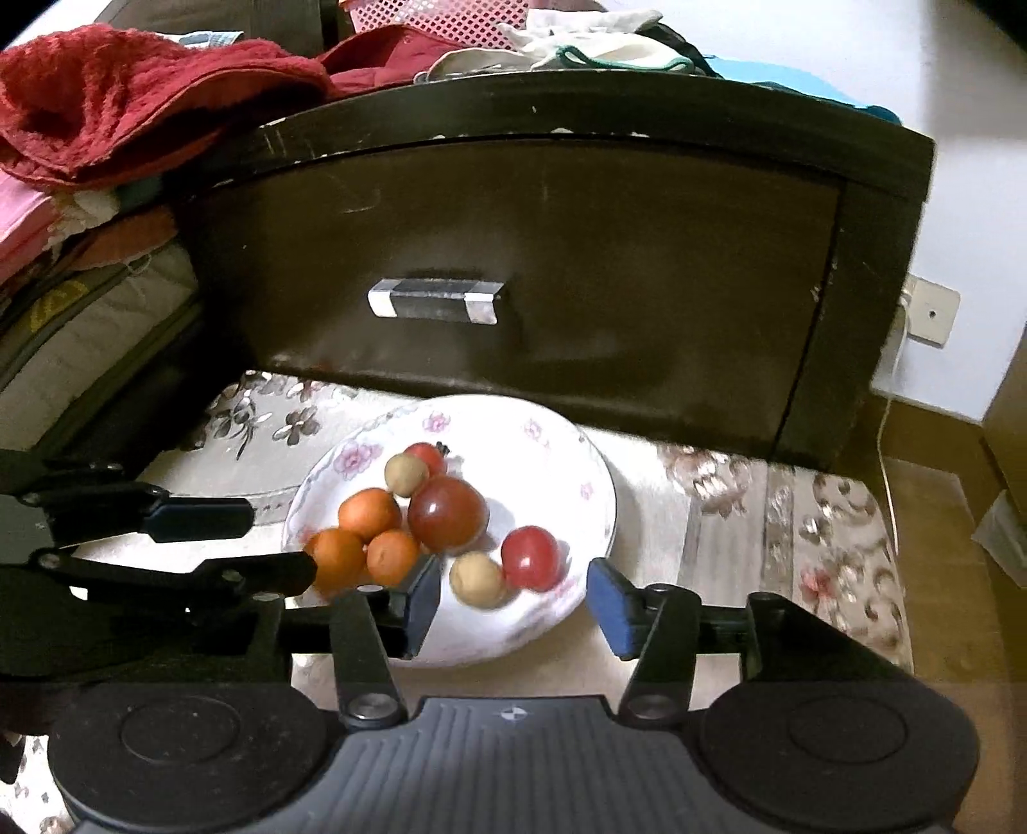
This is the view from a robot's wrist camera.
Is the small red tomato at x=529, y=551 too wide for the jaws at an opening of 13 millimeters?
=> yes
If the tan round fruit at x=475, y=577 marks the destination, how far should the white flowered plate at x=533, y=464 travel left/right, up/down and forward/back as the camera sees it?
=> 29 millimeters left / 52 millimeters down / 68 millimeters back
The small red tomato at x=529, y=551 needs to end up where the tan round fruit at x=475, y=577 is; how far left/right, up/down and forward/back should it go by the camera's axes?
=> 25 millimeters left / 13 millimeters down / 2 millimeters back
